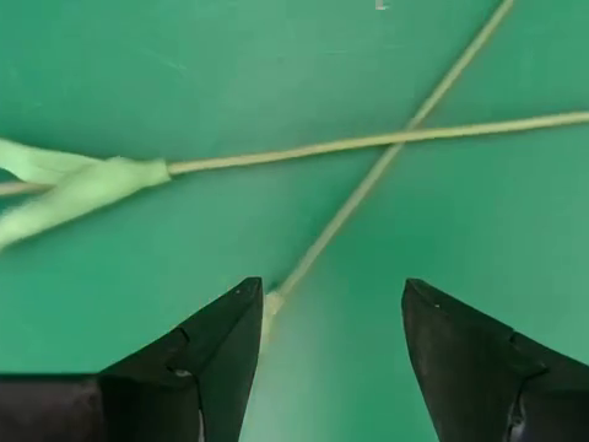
- What distance is there between the spot at (568, 268) and the spot at (184, 297)?
1. 167 mm
2. 79 mm
- 1
- From this vantage point, how far off is the spot at (244, 54)?
1. 259 mm
2. 105 mm
3. 165 mm
- 3
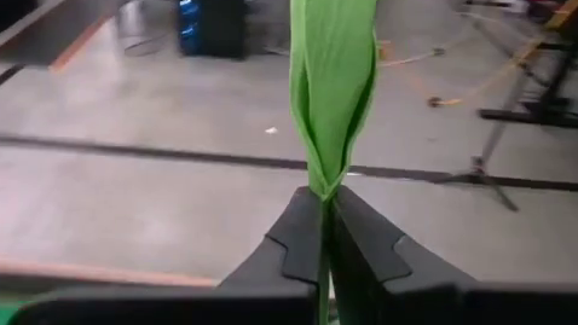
- What distance is there between the spot at (512, 145) and the spot at (565, 273)?
1. 411 mm
2. 896 mm
- 2
- From this vantage point, how far off is the spot at (61, 143)?
1. 3792 mm
2. 1851 mm
3. 1293 mm
4. 2650 mm
- 2
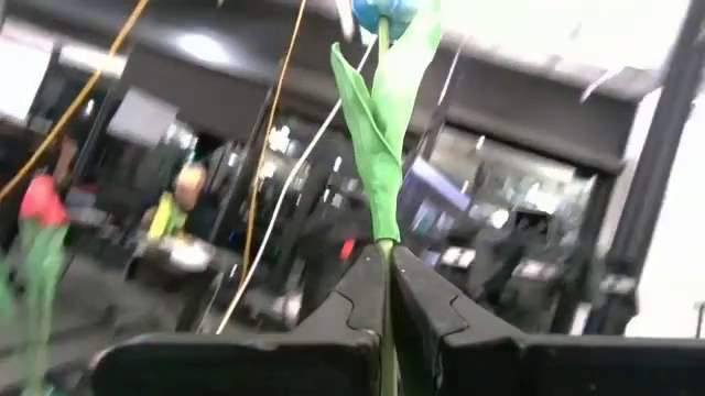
- What distance is there between the spot at (523, 133) and the spot at (147, 234)?
1. 614 mm
2. 1348 mm
3. 2960 mm
4. 280 mm
- 3
- From this vantage point, how far off is the spot at (675, 112)?
1. 476 mm
2. 1013 mm
- 1
